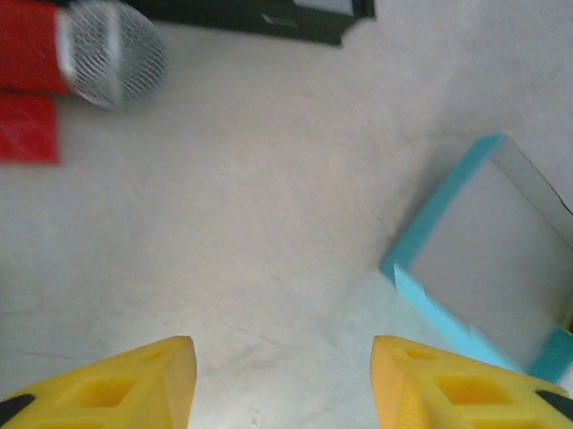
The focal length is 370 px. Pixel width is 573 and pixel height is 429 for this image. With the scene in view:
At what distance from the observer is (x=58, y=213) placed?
191 millimetres

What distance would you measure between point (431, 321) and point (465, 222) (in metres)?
0.090

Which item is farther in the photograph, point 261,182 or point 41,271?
point 261,182

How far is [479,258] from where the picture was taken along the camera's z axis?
0.319 meters

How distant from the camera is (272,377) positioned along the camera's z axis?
238mm

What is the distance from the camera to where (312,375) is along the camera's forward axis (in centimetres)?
25.0

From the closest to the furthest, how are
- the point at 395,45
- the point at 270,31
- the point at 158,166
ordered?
the point at 158,166 < the point at 270,31 < the point at 395,45

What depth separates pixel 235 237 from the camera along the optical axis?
0.232 metres

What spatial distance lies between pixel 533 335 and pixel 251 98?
0.344 meters

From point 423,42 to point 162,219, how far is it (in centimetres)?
25.7

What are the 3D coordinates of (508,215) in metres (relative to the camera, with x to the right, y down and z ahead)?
(0.204, 0.001, 0.336)

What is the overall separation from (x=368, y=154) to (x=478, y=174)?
0.383ft

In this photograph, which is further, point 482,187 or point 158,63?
point 482,187

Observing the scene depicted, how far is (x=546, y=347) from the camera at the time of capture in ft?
1.173

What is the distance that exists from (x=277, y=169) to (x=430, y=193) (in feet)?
0.455

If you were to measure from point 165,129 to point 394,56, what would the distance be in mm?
192

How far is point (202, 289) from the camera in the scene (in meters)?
0.221

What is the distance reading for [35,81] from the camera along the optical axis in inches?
6.42

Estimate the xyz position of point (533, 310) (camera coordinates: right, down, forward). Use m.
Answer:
(0.237, 0.093, 0.349)

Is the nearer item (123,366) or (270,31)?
(123,366)

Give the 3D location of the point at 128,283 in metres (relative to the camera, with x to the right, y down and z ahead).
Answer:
(-0.090, 0.039, 0.204)

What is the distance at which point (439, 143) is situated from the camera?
31.0cm

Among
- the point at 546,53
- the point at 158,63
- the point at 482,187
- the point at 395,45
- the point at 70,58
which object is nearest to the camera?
the point at 70,58
